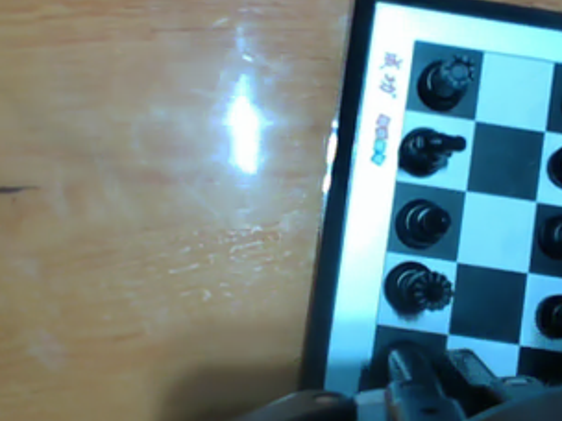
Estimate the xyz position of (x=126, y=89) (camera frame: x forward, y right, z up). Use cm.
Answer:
(27.0, -5.0, 3.9)

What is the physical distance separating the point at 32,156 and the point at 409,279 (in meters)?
0.125

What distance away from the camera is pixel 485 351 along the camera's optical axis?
260 millimetres

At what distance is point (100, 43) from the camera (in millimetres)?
270

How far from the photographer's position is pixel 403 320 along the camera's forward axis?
259 mm

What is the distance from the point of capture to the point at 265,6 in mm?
274

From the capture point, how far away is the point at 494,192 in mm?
261

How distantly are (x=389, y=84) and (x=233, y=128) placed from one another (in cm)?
5.2

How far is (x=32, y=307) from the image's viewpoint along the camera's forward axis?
26.6 centimetres

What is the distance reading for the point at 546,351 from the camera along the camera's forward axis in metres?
0.261

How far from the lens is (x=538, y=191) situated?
0.262 metres

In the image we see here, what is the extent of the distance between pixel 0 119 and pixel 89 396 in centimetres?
9.2

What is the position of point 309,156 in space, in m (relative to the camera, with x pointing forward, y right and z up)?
(0.273, 0.009, 0.018)

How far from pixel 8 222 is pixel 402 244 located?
124 millimetres

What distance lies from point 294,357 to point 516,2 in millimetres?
139

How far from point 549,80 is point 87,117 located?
5.83 inches

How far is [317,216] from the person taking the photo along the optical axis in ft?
0.894

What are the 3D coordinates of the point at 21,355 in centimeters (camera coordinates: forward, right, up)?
(26.5, -8.1, -4.5)
